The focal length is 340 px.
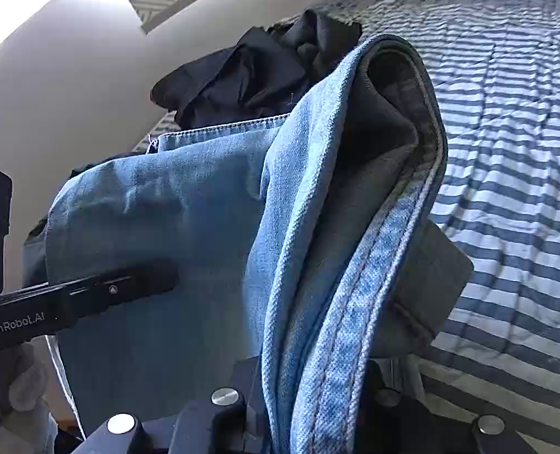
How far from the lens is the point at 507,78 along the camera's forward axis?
31.9 centimetres

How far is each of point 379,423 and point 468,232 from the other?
8.18 inches

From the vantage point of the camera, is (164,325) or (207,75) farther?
(207,75)

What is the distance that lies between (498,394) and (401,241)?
165 mm

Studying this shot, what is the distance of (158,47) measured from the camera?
646mm

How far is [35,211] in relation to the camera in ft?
1.851

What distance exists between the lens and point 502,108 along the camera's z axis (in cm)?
29.4

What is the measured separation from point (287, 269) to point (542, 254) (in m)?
0.214

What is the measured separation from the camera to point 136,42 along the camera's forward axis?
1.996ft

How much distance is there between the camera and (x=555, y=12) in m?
0.379

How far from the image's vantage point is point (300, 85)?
1.230ft

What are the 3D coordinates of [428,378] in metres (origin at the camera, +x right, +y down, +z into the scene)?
(0.092, 0.095, 0.183)

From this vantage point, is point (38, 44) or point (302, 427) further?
point (38, 44)

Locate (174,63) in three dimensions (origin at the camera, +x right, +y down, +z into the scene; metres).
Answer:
(-0.245, -0.371, 0.688)

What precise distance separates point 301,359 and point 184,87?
0.505m

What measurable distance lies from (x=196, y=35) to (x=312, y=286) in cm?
80.9

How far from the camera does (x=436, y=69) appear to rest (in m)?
0.391

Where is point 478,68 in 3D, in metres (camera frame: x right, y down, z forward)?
(0.254, -0.211, 0.355)

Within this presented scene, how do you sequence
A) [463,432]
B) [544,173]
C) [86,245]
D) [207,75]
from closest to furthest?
[463,432] < [86,245] < [544,173] < [207,75]

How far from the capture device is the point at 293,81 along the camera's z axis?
0.374m

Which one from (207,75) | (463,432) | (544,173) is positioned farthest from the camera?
(207,75)

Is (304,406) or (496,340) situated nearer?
(304,406)

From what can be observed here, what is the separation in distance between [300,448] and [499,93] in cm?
40.0
